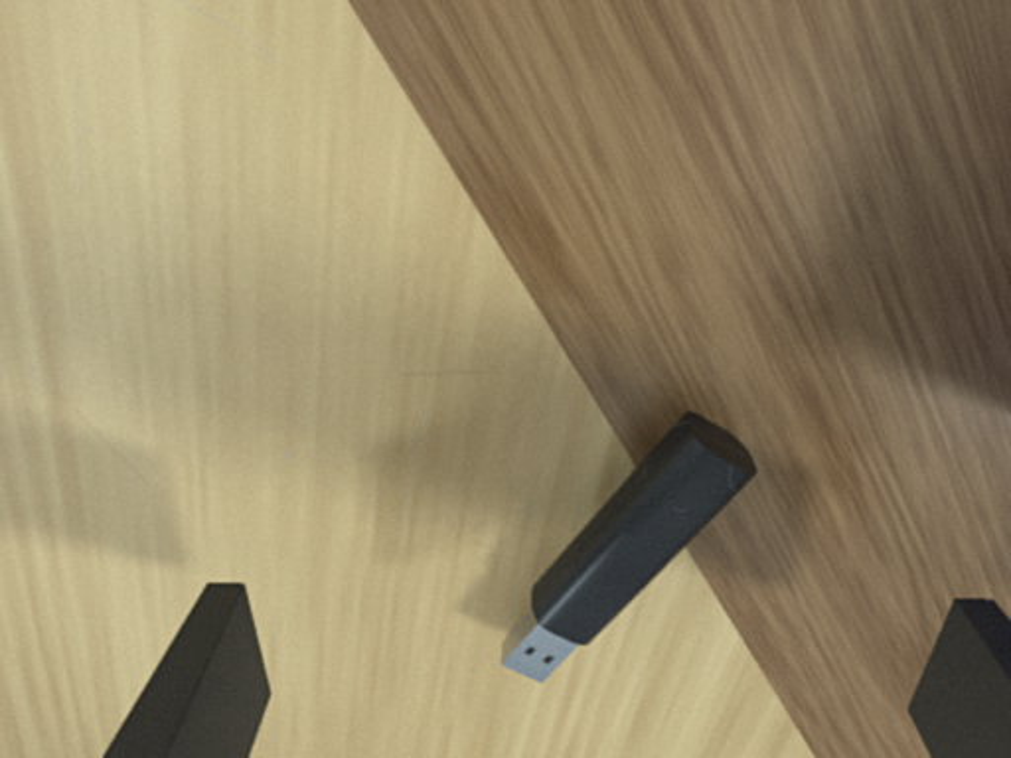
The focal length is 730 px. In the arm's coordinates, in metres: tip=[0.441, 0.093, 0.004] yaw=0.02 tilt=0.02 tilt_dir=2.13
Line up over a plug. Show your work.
Plug: pixel (628, 541)
Spot straight below the gripper: (586, 601)
Offset right in the image ≈ 0.006 m
Offset up in the image ≈ 0.012 m
Image right, in the arm's axes = (cos(yaw), sin(yaw)) = (cos(0.02), sin(0.02)) = (1.000, 0.020)
Image up, in the arm's axes = (-sin(yaw), cos(yaw)) = (-0.020, 1.000)
Move = offset right × image right + offset up × image up = 0.006 × (1.000, 0.020) + 0.012 × (-0.020, 1.000) = (0.006, 0.012) m
New position = tip + move = (0.441, 0.093) + (0.006, 0.012) = (0.447, 0.105) m
Length of the move = √(0.006² + 0.012²) = 0.013 m
Lined up before moving (within 0.02 m)? 0.013 < 0.02, so yes
